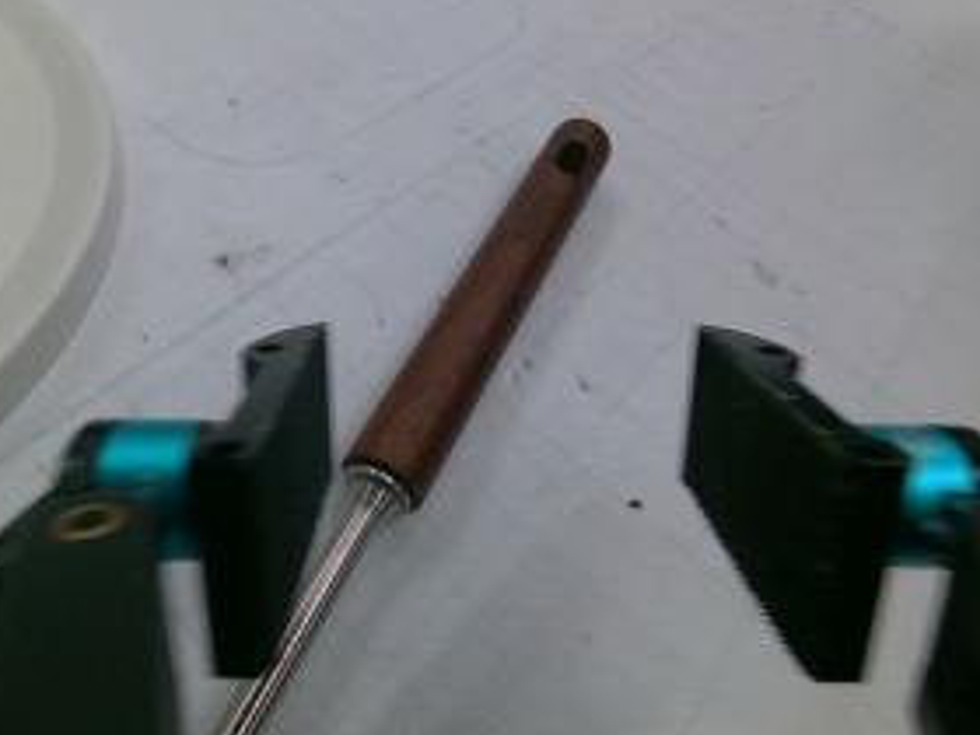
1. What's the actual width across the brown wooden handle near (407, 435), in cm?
1.6cm
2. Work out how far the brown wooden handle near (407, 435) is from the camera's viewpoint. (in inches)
5.9in
